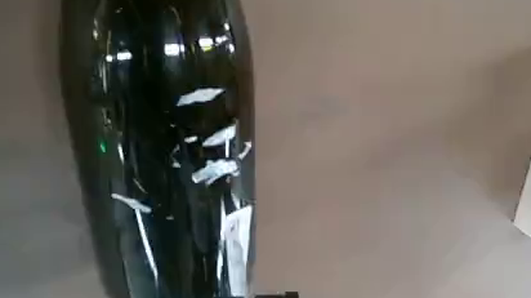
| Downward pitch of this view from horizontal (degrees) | 53 |
